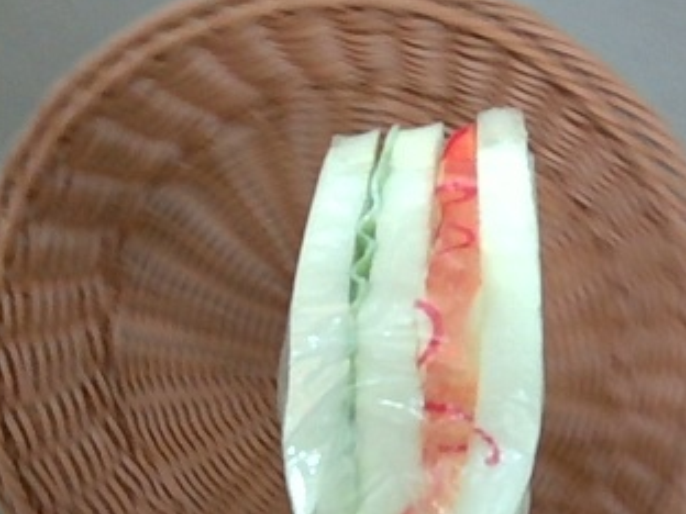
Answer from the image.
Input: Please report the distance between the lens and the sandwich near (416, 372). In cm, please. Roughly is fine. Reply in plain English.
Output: Looks like 15 cm.
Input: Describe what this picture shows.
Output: A white-bread sandwich with green and orange-red fillings, in clear wrapping, is in a round brown woven basket on a grey surface.
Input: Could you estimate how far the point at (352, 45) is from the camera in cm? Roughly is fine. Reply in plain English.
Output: Looks like 33 cm.
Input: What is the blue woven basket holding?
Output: The woven basket is brown, not blue, and it holds a sandwich.
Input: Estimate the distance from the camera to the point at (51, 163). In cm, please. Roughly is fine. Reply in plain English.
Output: About 33 cm from the camera.
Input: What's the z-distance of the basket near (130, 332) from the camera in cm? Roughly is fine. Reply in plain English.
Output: Maybe 37 cm.
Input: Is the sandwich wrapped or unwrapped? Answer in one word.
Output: Wrapped
